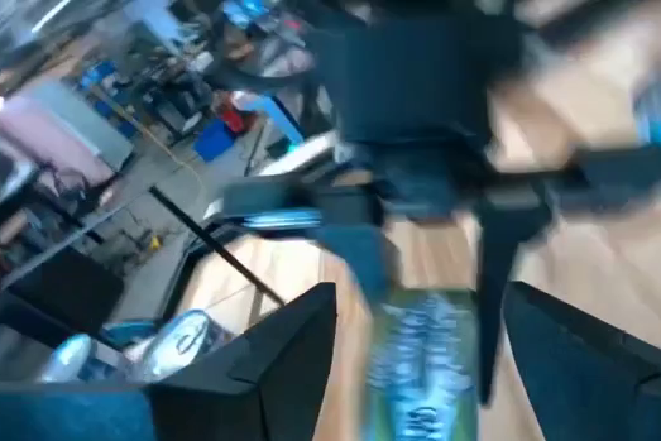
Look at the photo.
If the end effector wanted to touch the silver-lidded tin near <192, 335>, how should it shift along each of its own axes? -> Move the gripper 17.4 centimetres to the left, 14.3 centimetres down and 19.4 centimetres forward.
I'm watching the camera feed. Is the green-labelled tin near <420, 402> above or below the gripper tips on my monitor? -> The green-labelled tin near <420, 402> appears below the gripper tips in the frame.
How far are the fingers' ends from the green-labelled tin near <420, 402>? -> About 2.7 centimetres straight-line.
